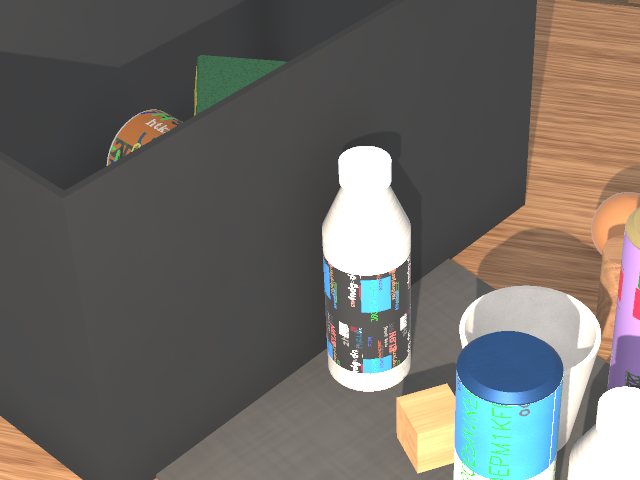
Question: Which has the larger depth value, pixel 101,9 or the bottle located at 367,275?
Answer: pixel 101,9

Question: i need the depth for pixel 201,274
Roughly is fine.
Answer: 84cm

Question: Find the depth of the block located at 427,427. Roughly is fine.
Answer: 86cm

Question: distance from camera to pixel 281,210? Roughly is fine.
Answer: 87cm

